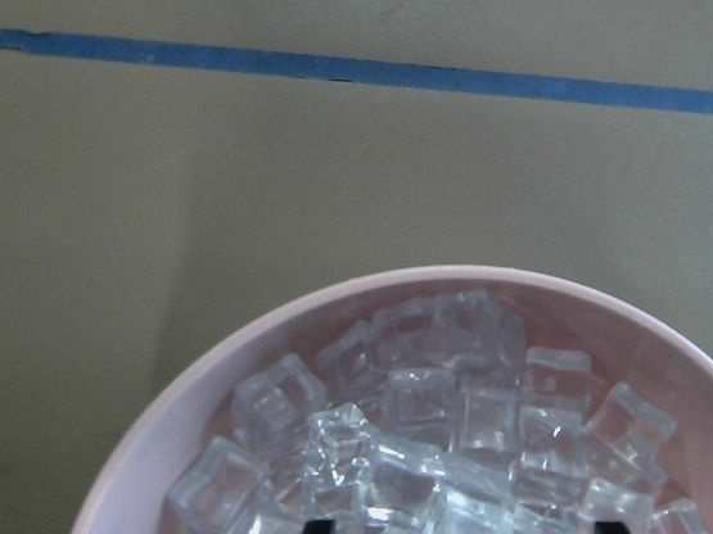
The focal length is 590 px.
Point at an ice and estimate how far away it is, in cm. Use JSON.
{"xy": [210, 496], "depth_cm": 19.1}
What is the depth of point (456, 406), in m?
0.196
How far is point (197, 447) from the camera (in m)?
0.193
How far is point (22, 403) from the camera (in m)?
0.237
